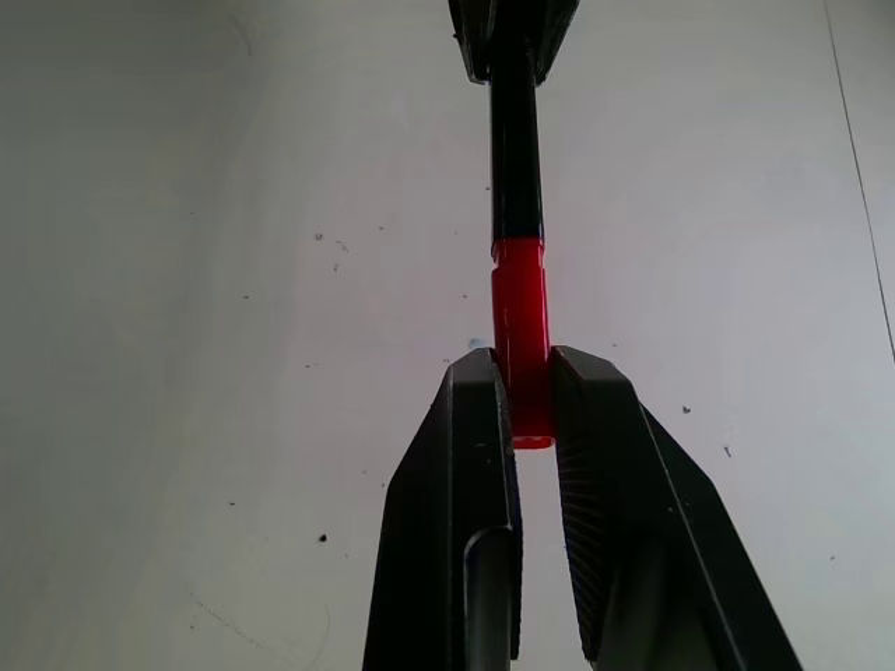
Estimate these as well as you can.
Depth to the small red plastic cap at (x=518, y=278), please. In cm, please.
About 10.2 cm.

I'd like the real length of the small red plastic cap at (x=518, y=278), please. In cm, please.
About 3.9 cm.

